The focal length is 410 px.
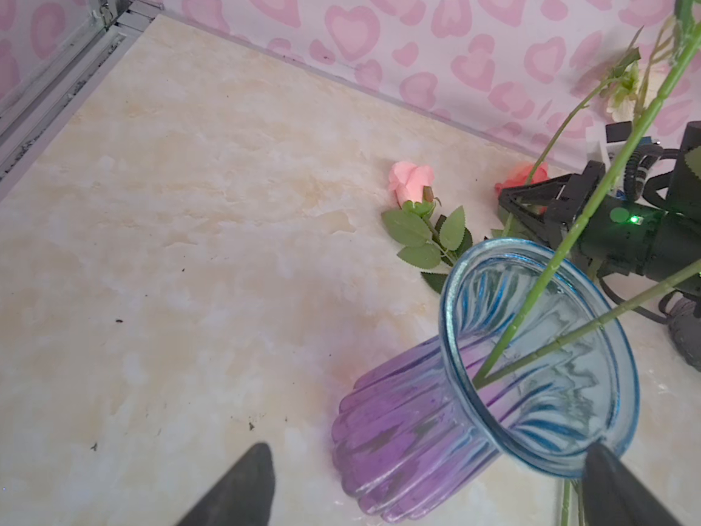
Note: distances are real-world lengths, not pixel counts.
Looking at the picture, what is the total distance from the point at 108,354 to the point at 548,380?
31.2 cm

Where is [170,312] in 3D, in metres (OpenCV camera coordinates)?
(-0.141, 0.036, 0.369)

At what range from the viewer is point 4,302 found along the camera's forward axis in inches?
13.71

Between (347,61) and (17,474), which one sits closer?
(17,474)

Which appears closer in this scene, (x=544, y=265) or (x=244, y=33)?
(x=544, y=265)

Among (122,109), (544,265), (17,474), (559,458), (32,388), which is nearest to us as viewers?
(559,458)

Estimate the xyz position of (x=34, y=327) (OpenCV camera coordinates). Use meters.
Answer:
(-0.221, 0.041, 0.344)

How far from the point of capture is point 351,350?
38.5cm

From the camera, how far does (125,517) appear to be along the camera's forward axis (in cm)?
30.1

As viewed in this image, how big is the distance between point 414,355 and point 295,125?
34.9cm

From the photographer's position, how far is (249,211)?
0.432 m

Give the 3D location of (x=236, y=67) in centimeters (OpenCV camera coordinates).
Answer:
(-13.7, -23.0, 52.9)

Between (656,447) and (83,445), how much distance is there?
0.520 metres

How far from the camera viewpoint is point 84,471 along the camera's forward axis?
0.309m

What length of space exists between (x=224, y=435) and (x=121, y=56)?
16.16 inches

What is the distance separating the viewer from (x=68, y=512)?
0.298 m

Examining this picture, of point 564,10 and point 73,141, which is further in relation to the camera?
point 564,10

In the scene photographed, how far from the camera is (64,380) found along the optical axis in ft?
1.089

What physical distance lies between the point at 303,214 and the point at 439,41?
30.0 centimetres

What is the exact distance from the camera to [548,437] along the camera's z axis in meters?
0.165

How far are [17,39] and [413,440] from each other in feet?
1.772

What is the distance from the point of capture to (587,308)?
0.622 ft

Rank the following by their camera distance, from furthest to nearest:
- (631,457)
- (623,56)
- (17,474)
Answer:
(623,56), (631,457), (17,474)
